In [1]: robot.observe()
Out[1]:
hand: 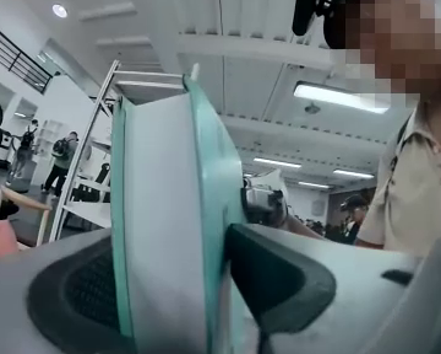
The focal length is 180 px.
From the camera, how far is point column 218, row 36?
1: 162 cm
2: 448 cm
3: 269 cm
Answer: 1
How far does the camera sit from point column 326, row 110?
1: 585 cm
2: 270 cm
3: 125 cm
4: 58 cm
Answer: 2
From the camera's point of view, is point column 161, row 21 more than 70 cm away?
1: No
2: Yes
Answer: 2
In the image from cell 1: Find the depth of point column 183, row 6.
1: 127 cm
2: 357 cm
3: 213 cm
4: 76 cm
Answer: 1
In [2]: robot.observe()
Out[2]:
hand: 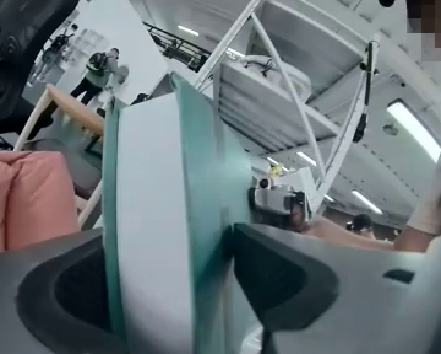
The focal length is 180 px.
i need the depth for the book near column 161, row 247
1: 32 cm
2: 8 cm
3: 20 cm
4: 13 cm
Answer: 2
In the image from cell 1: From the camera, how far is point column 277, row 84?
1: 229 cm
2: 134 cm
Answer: 1
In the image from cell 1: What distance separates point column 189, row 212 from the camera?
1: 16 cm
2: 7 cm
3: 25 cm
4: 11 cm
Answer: 2
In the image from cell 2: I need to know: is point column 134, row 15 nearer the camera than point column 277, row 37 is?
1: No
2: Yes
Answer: 1
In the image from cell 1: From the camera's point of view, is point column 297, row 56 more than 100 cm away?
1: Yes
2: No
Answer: 1
